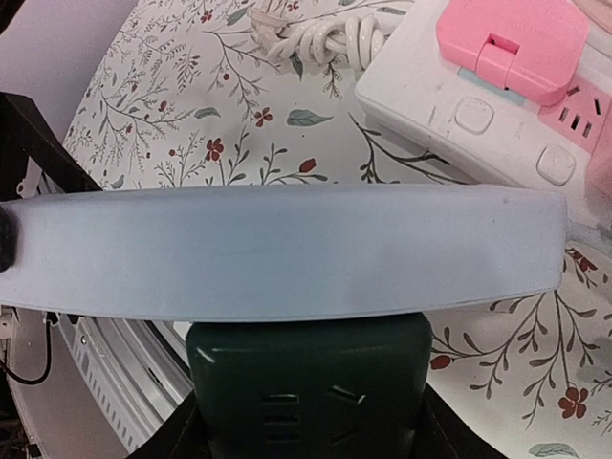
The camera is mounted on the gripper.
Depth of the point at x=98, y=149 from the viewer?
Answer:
33 cm, roughly.
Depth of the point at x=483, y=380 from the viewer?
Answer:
13 cm, roughly.
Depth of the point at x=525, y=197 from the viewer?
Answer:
7 cm, roughly.
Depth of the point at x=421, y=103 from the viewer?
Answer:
14 cm, roughly.
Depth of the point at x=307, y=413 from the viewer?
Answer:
7 cm, roughly.
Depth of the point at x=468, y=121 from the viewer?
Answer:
12 cm, roughly.
